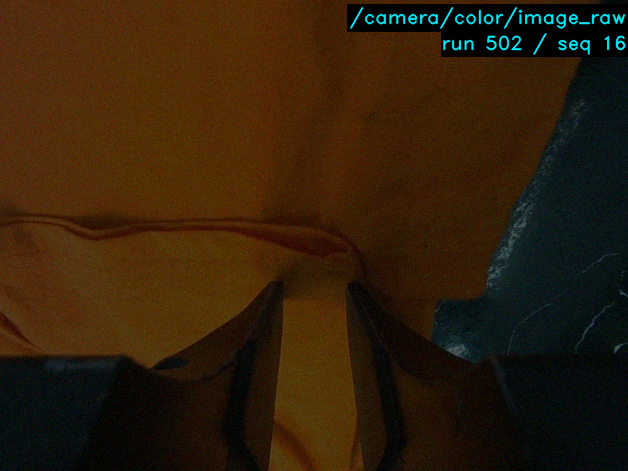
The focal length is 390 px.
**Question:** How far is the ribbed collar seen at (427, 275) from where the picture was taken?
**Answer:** 13.1cm.

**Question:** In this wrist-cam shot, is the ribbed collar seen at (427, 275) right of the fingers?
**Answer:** Yes.

